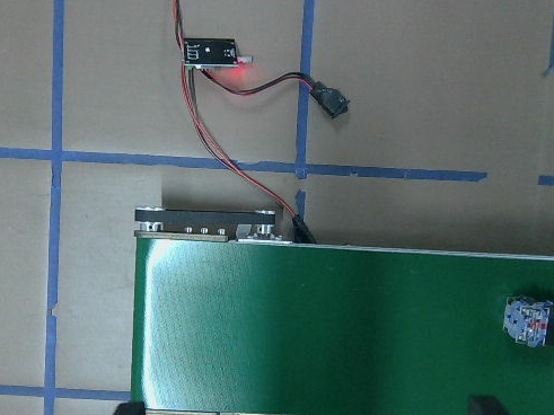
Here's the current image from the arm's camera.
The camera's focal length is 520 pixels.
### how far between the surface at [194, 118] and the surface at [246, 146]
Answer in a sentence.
In the real scene, the surface at [194, 118] and the surface at [246, 146] are separated by 5.7 cm, point to point.

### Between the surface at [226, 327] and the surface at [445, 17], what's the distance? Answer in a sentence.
Measured point to point, the surface at [226, 327] and the surface at [445, 17] are 36.5 cm apart.

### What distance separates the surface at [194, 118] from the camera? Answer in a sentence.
The surface at [194, 118] lies at roughly 51.4 cm from the camera.

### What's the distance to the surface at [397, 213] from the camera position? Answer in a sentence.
From the lens, the surface at [397, 213] is about 52.9 cm away.

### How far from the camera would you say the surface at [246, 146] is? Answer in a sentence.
The camera sees the surface at [246, 146] at a depth of 51.9 cm.

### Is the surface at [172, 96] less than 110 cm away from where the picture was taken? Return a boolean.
true

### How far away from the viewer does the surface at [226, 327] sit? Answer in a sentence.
From the viewpoint of this photo, the surface at [226, 327] is 45.1 cm away.

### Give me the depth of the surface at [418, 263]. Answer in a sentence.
The surface at [418, 263] lies at roughly 45.6 cm from the camera.

